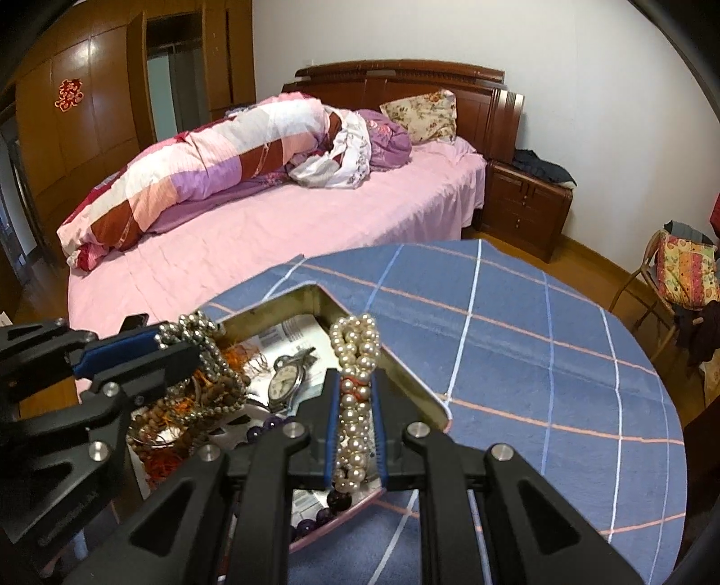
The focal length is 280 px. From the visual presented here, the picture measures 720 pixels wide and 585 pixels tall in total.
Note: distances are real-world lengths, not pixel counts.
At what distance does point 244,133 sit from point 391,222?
0.537m

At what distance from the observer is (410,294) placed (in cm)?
25.4

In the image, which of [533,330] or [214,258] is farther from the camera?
[214,258]

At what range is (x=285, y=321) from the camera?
220mm

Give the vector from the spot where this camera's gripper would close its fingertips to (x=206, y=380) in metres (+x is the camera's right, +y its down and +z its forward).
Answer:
(-0.092, 0.009, 0.024)

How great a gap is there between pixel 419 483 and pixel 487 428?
0.438ft

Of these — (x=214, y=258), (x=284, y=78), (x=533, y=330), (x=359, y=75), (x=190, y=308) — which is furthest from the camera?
(x=284, y=78)

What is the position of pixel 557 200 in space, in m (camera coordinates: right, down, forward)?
(1.087, -0.565, 1.073)

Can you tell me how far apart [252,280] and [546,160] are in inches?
74.94

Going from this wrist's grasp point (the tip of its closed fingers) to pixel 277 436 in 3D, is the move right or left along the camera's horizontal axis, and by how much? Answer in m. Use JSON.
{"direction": "left", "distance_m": 0.023}

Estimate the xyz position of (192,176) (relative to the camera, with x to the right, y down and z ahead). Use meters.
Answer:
(-0.471, -0.392, 0.654)

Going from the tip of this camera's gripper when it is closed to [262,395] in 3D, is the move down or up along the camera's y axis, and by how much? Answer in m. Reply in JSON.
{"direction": "down", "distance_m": 0.026}

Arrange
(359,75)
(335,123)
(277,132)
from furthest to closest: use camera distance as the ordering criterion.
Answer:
(359,75)
(335,123)
(277,132)

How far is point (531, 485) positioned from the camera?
4.9 cm

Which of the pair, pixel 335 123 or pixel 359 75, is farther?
pixel 359 75

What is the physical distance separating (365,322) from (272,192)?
832 millimetres

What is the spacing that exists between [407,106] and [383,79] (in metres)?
0.421

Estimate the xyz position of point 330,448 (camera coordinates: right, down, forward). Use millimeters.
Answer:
(-6, 40, 72)

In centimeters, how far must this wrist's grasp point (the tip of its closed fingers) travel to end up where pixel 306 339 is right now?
9.9

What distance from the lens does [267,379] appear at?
19.3cm

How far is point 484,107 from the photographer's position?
1.140 metres

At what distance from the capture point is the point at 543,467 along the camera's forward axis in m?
0.136

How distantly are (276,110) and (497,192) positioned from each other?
1.210 meters

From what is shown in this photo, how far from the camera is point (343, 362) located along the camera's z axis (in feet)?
0.393

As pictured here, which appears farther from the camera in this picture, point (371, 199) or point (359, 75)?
point (359, 75)

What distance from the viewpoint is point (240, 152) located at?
27.38 inches

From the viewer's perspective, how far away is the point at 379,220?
68.7cm
